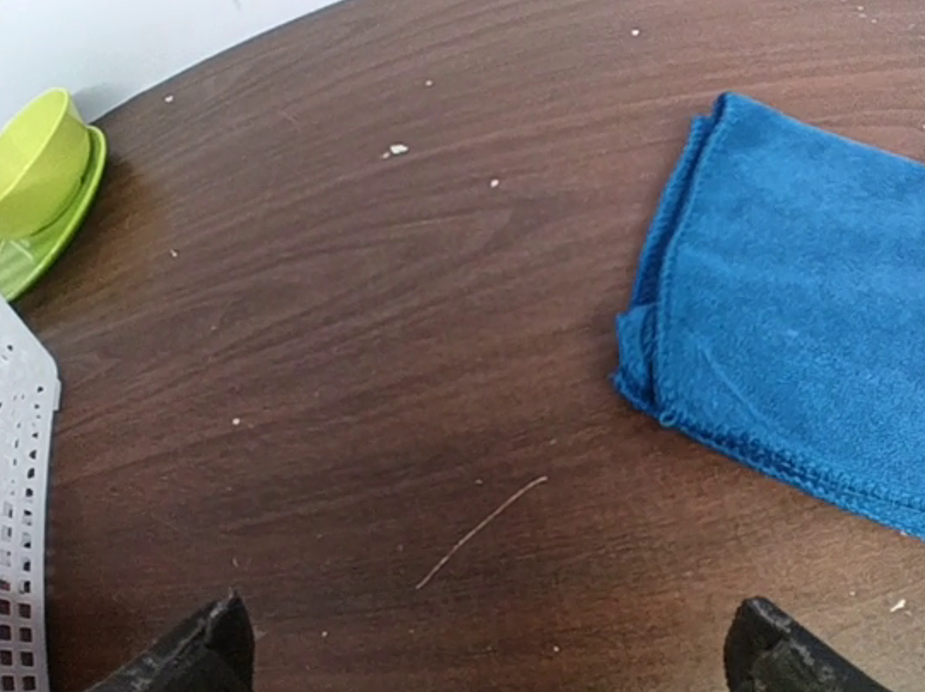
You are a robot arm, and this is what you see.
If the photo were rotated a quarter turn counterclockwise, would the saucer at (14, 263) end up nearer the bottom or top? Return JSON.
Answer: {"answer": "bottom"}
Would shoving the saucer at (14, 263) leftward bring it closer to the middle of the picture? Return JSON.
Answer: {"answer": "no"}
